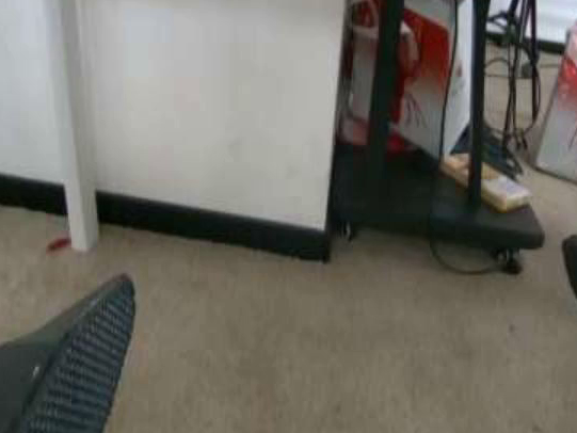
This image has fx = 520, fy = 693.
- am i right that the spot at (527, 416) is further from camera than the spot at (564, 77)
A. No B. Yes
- A
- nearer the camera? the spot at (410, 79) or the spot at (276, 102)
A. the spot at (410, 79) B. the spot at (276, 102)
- B
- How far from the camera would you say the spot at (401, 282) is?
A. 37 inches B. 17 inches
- A
